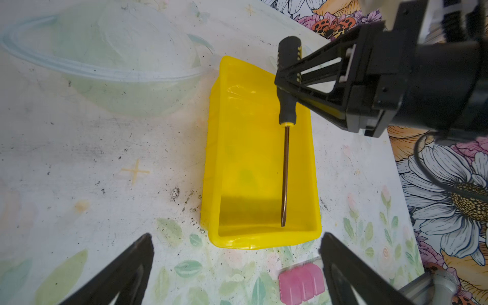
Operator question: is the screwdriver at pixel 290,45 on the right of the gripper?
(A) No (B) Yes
(B) Yes

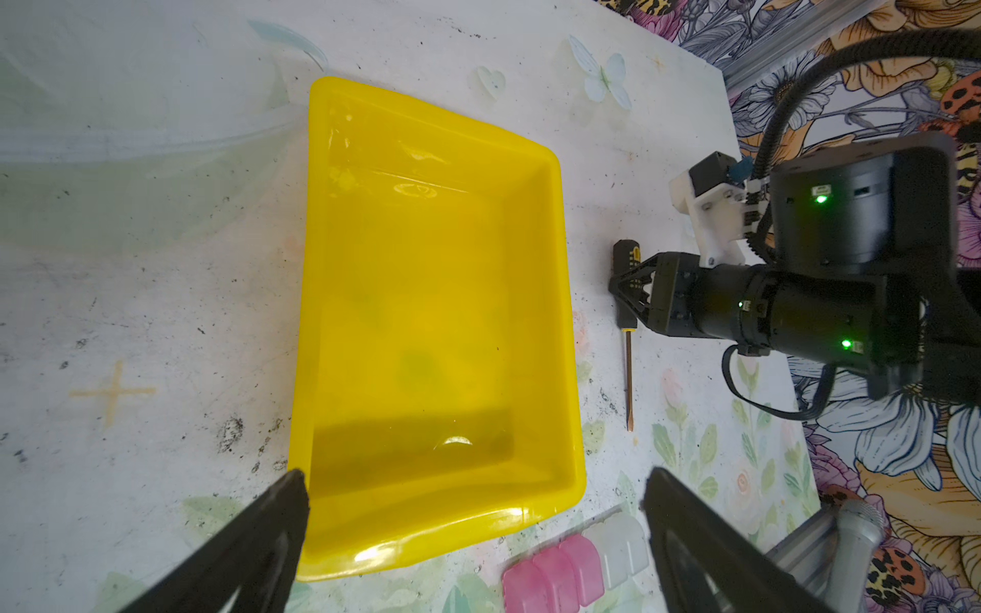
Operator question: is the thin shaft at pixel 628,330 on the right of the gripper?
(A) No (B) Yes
(B) Yes

